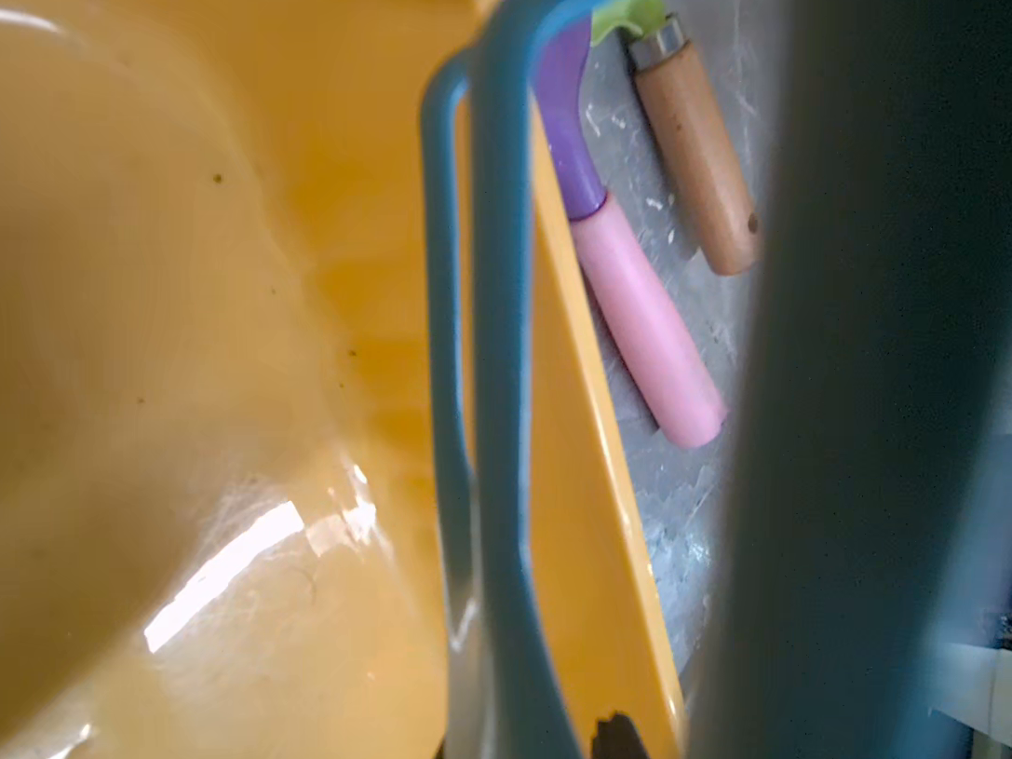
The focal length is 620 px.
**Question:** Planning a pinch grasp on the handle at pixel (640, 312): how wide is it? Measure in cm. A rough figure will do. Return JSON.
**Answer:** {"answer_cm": 2}

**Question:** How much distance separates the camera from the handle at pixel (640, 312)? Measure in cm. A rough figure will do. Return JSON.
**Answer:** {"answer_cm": 20}

